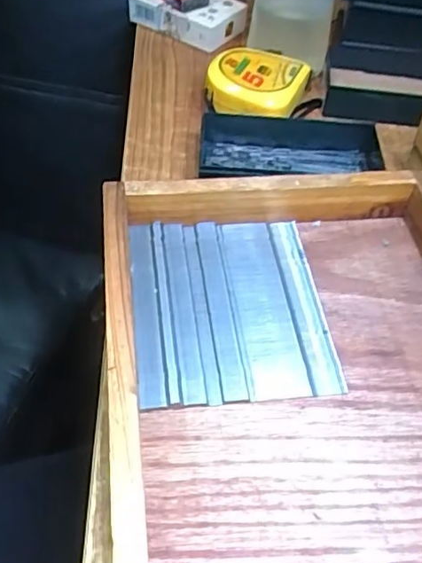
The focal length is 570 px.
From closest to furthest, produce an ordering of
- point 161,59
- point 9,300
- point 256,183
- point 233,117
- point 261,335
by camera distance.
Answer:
point 261,335, point 256,183, point 233,117, point 161,59, point 9,300

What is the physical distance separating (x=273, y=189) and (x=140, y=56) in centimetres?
22.5

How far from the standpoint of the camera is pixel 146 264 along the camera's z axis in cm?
32.9

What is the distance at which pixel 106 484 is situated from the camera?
0.820ft

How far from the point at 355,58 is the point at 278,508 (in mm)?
379

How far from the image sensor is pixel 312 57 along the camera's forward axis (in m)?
0.480

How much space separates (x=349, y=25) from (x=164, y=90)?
15.5 centimetres

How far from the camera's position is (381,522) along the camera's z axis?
24.0 centimetres

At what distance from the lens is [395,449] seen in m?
0.263

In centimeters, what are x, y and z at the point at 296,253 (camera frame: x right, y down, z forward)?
(5.2, -1.7, 34.5)

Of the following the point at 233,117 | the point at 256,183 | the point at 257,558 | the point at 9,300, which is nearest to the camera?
the point at 257,558

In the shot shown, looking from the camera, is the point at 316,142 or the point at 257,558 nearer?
the point at 257,558

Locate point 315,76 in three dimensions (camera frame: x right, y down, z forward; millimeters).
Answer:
(85, -167, 477)

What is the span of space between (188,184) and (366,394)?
0.156 metres

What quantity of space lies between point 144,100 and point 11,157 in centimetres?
53.6

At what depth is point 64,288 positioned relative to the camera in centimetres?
78.0

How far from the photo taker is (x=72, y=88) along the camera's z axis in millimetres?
759

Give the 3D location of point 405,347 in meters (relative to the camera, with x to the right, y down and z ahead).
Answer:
(0.104, 0.035, 0.303)

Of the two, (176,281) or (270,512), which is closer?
(270,512)

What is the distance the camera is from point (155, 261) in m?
0.330

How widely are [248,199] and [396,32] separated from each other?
0.746ft

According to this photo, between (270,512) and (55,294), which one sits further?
(55,294)

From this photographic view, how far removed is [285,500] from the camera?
0.803 feet
